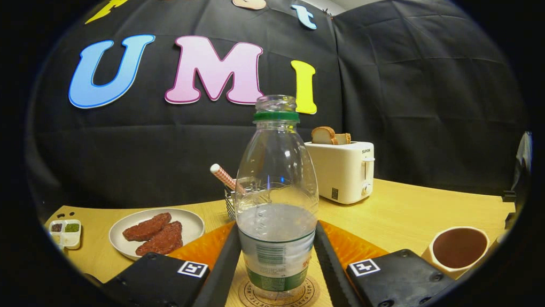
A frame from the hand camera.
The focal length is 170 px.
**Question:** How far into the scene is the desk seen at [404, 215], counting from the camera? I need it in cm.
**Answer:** It's roughly 28 cm from the lens.

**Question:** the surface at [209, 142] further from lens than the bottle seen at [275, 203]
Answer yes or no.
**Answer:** Yes

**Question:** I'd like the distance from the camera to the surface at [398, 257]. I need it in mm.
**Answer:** 58 mm.

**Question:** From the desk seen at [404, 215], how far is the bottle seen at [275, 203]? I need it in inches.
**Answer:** Straight line: 14 in.

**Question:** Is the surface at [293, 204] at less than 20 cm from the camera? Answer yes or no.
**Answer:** Yes

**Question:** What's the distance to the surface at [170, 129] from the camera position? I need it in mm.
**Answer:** It's roughly 426 mm from the lens.

